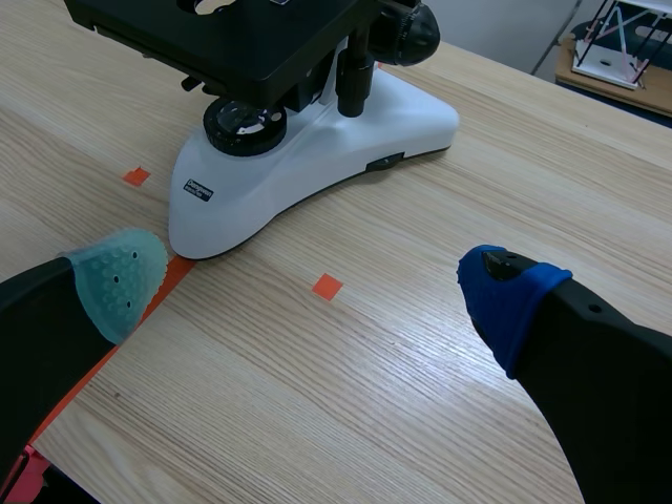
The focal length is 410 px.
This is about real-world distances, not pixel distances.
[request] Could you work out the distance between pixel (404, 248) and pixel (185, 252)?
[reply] 18.6 centimeters.
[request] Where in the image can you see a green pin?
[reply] Not in the image.
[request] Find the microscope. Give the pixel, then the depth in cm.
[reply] (314, 156), 33.9 centimeters
